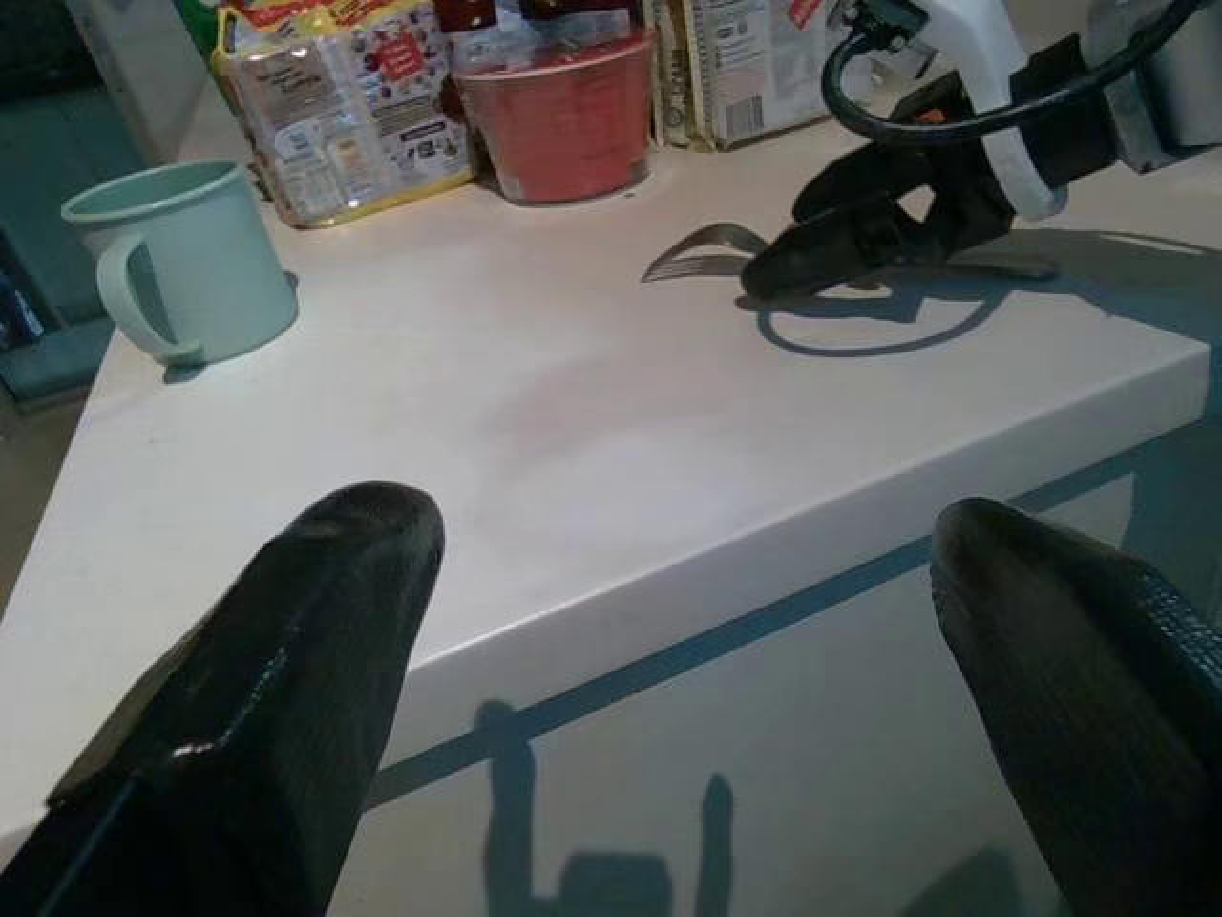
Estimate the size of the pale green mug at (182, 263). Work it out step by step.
True span ~ 8.1 cm
Edges: (102, 297), (264, 230)
Span in pixels = sqrt((264 - 102)**2 + (297 - 230)**2) = 175 px
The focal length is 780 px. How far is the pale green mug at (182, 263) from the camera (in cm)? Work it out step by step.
Depth = focal length * true span / span in pixels = 780 * 8.1 / 175 = 36.1 cm
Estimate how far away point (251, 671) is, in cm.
6.2
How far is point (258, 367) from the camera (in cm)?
36.7
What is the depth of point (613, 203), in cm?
47.9
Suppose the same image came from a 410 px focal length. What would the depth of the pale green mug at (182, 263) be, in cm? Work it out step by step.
Depth = focal length * true span / span in pixels = 410 * 8.1 / 175 = 19.0 cm
